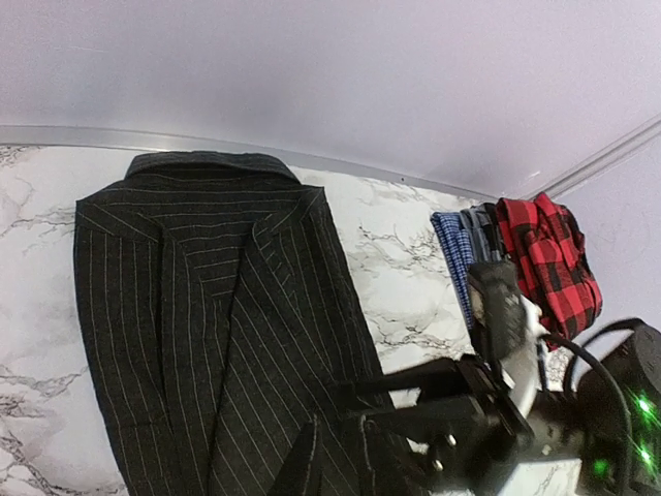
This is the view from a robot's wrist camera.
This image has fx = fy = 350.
> Which sits further from the lens, the spot at pixel <303, 161> or the spot at pixel <600, 425>?
the spot at pixel <303, 161>
> Which sits further from the lens, the spot at pixel <459, 318> or the spot at pixel <228, 448>?
the spot at pixel <459, 318>
> Which sits further from the lens, the spot at pixel <436, 340> or the spot at pixel <348, 390>?
the spot at pixel <436, 340>
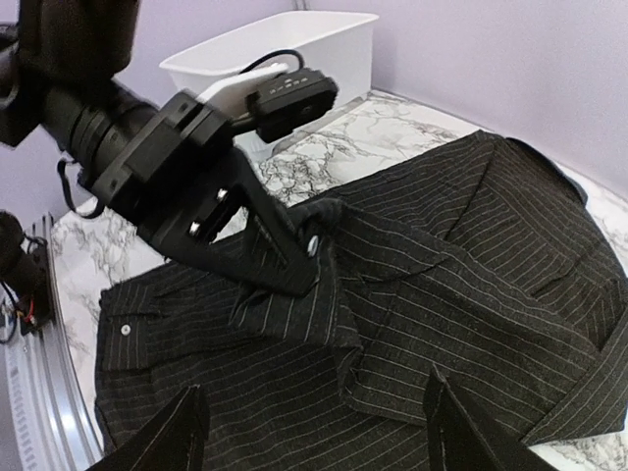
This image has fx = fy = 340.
> Which sits further from the lens, the spot at pixel <472, 455> or the spot at pixel <240, 183>?
the spot at pixel <240, 183>
> Which sits further from the lens, the spot at pixel <53, 396> or the spot at pixel <582, 378>?
the spot at pixel <53, 396>
> Which sits further from the lens, the spot at pixel <53, 92> or the spot at pixel <408, 398>?
the spot at pixel <408, 398>
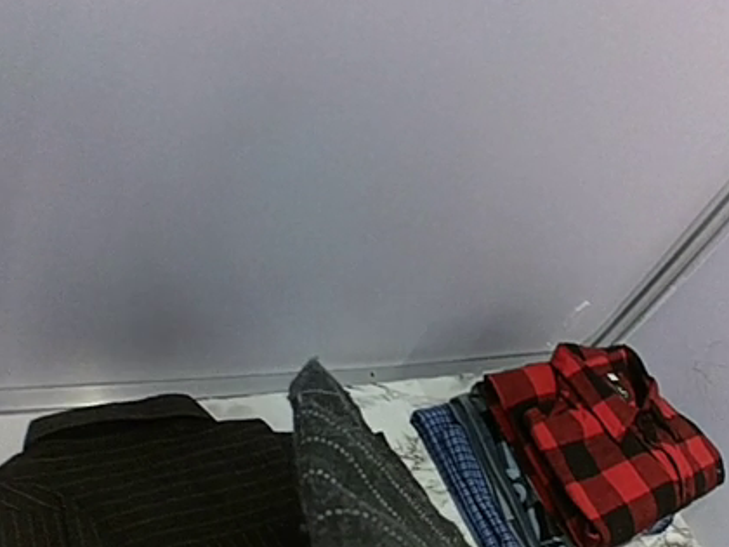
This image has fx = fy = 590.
> Which sits further from the lens, the spot at pixel <254, 73> or the spot at pixel <603, 532>?
the spot at pixel <603, 532>
> Which sits further from the lens, the spot at pixel <719, 85> or the spot at pixel <582, 245>?
the spot at pixel <582, 245>
> Which sits further from the lens, the spot at pixel <436, 275> or the spot at pixel <551, 105>?
the spot at pixel <436, 275>
